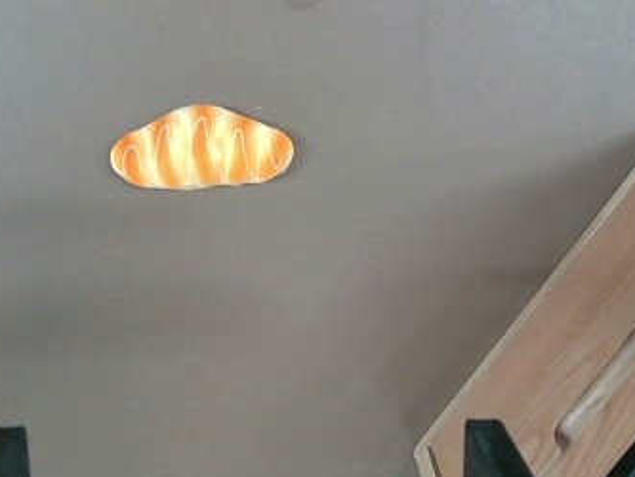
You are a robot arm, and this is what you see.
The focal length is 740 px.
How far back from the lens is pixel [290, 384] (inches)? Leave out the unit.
24.0
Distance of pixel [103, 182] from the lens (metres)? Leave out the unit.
0.570
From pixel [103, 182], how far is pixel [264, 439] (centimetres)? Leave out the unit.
24.5
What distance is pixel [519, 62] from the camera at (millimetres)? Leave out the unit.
559
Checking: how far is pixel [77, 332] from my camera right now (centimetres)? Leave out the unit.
59.5
